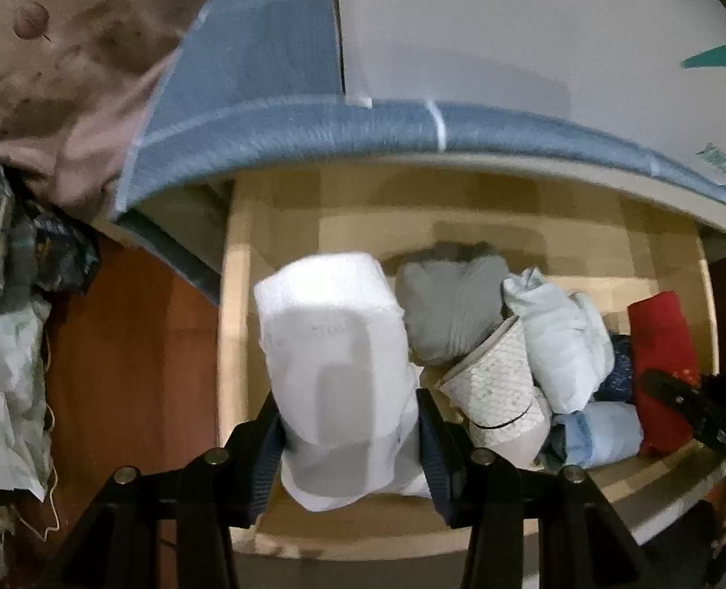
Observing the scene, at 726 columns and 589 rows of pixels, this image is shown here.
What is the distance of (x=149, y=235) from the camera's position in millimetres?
137

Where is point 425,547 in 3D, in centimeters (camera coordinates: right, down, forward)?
(3.4, 12.9, 12.5)

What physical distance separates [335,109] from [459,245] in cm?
16.5

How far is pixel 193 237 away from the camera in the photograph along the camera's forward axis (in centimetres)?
16.6

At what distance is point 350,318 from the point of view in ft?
0.333

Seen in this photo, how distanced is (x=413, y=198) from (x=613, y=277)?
20.9cm

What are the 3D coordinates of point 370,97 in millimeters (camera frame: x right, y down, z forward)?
(3, -71, 100)

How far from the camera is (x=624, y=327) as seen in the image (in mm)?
227

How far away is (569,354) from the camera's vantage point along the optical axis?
0.182 meters

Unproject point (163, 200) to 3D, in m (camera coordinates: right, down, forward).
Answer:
(-0.095, -0.046, 0.127)

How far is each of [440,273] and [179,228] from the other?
6.27 inches

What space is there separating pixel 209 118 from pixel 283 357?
94 mm

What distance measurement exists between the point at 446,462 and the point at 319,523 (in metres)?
0.132

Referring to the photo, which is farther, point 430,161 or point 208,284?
point 208,284

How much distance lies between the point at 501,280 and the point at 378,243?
0.096 m

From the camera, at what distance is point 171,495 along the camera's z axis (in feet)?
0.202

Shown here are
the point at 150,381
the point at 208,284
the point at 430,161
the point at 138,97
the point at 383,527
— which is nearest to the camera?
the point at 430,161

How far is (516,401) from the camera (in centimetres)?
16.0

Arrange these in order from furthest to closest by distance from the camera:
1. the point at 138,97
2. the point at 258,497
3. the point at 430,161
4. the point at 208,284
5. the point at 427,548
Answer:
1. the point at 138,97
2. the point at 208,284
3. the point at 427,548
4. the point at 430,161
5. the point at 258,497

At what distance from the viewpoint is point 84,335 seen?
542 mm

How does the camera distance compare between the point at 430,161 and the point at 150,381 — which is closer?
the point at 430,161

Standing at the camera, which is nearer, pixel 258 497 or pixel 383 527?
pixel 258 497

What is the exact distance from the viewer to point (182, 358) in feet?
1.751
